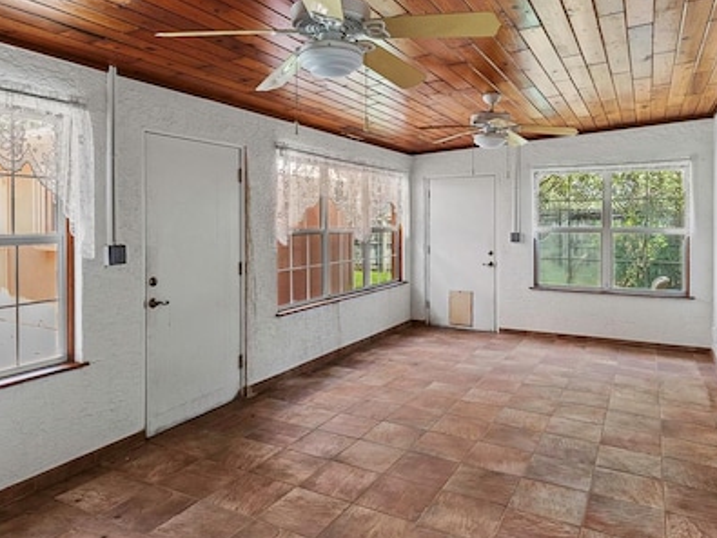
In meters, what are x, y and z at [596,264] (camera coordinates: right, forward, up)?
(2.62, 5.64, 0.07)

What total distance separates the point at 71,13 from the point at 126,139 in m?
0.97

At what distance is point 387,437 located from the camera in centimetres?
339

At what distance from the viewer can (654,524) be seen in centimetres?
244

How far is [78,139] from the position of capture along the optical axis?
9.25 ft

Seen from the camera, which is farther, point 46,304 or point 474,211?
point 474,211

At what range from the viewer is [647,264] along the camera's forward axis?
17.8 feet

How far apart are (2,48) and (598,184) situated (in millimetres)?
5384

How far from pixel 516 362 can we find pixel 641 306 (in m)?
1.59

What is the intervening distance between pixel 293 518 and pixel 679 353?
4.41 meters

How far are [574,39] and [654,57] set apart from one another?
0.73 meters

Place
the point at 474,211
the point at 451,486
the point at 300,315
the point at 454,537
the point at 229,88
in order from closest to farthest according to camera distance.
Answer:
the point at 454,537
the point at 451,486
the point at 229,88
the point at 300,315
the point at 474,211

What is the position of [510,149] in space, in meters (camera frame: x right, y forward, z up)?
(1.79, 5.88, 1.41)

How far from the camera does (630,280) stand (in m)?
5.52

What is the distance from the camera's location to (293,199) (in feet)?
14.7

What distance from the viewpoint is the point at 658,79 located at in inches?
135

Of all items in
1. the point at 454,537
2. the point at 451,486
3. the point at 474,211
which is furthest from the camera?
the point at 474,211

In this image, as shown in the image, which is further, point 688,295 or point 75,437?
point 688,295

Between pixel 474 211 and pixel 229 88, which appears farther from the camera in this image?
pixel 474 211

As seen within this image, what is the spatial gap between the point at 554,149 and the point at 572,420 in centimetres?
321

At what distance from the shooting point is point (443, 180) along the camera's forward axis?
6363 millimetres

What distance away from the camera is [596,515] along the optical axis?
252cm

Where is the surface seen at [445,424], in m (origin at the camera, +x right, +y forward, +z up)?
(0.59, 3.58, -1.03)
